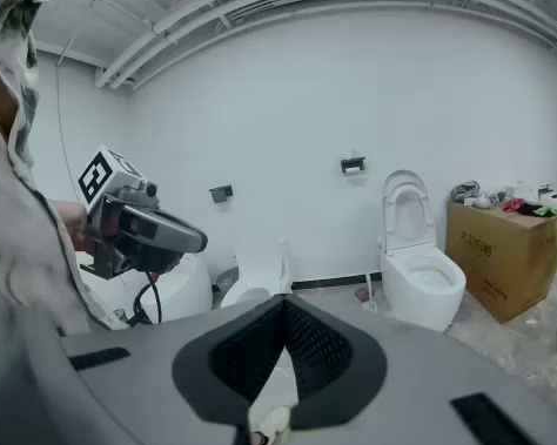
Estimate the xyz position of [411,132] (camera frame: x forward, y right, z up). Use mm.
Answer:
(1140, 1095, 730)

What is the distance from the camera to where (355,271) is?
1.57m

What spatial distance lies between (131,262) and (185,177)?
5.670 feet

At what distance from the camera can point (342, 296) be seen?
1512 mm

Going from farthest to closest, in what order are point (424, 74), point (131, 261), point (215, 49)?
1. point (215, 49)
2. point (424, 74)
3. point (131, 261)

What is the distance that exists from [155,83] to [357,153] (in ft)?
7.38

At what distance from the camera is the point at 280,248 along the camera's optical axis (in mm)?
1299

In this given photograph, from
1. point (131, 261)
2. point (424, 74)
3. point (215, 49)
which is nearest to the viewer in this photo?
point (131, 261)

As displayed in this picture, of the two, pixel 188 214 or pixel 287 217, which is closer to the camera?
pixel 287 217

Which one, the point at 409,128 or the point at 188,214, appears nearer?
the point at 409,128

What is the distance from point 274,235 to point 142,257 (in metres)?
1.11

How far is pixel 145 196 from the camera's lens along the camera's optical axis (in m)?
0.22

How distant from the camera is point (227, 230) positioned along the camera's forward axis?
171.9 centimetres

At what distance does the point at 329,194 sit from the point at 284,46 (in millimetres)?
1375

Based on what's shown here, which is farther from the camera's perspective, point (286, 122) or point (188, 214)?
point (188, 214)

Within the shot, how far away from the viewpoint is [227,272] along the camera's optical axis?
173.3cm

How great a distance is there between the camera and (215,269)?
187.8 centimetres

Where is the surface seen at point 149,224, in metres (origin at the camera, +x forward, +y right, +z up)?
(0.182, -0.149, -0.004)

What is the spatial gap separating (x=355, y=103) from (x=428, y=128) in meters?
0.67

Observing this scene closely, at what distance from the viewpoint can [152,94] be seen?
147.2 centimetres

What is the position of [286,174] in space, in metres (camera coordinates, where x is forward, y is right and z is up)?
(1.458, 0.063, 0.406)

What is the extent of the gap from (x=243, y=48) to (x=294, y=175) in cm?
129.8

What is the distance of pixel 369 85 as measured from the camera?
110.8 centimetres
